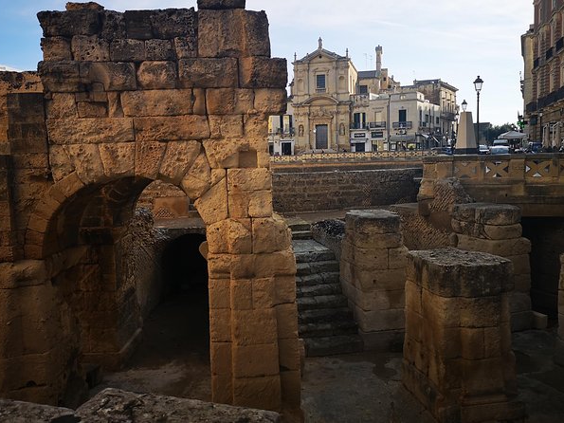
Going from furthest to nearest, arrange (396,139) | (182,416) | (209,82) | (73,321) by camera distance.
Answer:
(396,139)
(73,321)
(209,82)
(182,416)

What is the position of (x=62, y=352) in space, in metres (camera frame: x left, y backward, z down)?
(2.68, -5.80, 1.71)

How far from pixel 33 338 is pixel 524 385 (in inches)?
262

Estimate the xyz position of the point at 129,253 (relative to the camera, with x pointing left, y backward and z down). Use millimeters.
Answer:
(2681, -8385, 741)

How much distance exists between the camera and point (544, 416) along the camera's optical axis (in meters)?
6.18

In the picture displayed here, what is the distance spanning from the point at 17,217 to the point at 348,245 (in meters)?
5.75

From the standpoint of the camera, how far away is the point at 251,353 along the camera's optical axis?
16.8ft

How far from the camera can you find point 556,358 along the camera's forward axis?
7.71 meters

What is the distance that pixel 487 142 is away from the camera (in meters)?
56.7

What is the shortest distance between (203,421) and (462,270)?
171 inches

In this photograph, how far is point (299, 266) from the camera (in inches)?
388

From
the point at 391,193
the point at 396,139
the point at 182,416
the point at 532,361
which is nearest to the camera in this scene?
the point at 182,416

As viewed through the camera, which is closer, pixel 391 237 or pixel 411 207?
pixel 391 237

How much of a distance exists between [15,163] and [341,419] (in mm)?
4993

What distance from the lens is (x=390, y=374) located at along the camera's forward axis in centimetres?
758

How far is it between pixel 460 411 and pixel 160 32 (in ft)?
18.0

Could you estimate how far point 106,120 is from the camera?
505 centimetres

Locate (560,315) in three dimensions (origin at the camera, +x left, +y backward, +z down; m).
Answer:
(-4.47, -7.71, 1.66)

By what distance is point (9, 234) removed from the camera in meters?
5.14

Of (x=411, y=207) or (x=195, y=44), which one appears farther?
(x=411, y=207)

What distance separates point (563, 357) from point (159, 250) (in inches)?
327

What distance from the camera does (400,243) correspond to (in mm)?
8681

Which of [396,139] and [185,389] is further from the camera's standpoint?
[396,139]
